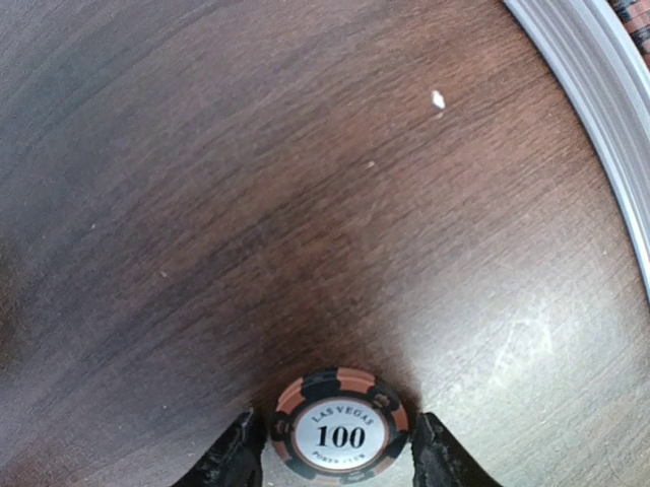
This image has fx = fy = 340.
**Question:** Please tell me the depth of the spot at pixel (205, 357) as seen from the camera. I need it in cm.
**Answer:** Roughly 9.2 cm.

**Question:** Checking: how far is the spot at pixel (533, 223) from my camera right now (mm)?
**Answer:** Roughly 90 mm.

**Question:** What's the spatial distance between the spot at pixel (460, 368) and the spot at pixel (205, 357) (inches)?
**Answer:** Roughly 3.0 in.

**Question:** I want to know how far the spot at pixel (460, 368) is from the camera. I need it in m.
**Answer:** Roughly 0.094 m.

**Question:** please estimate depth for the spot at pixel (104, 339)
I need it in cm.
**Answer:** Roughly 9.1 cm.

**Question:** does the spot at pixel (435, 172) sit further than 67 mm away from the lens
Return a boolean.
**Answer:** True

